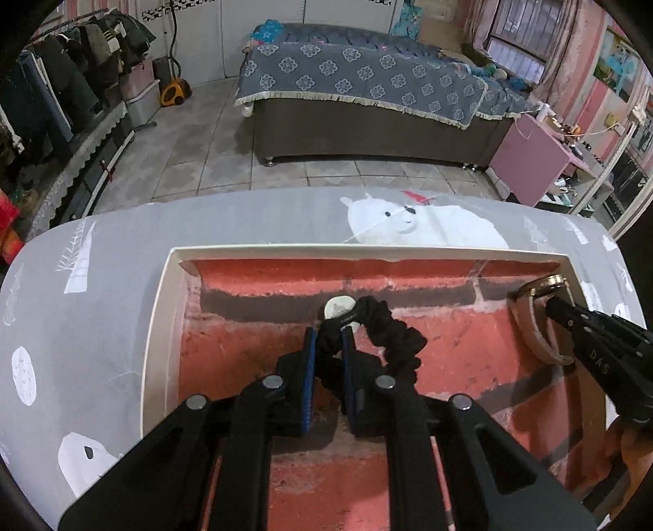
Compute the depth of the brick-patterned box at (157, 327) in camera coordinates.
(A) 10.7 centimetres
(B) 18.3 centimetres
(A)
Compute the depth of the white disc at (338, 306) in camera coordinates.
(A) 13.9 centimetres
(B) 30.3 centimetres
(A)
Compute the depth of the spot at pixel (236, 145) in camera coordinates.
(A) 231.0 centimetres
(B) 146.2 centimetres
(B)
Compute the depth of the spot at pixel (441, 418) in camera coordinates.
(A) 8.6 centimetres
(B) 6.0 centimetres
(B)
Compute the depth of the black scrunchie at (392, 339) in camera coordinates.
(A) 6.3 centimetres
(B) 12.8 centimetres
(B)
Compute the depth of the spot at pixel (324, 469) in camera coordinates.
(A) 5.4 centimetres
(B) 10.3 centimetres
(B)
Quick one: the spot at pixel (405, 152) or the spot at pixel (420, 118), which is farther out from the camera?
(A) the spot at pixel (405, 152)
(B) the spot at pixel (420, 118)
(A)
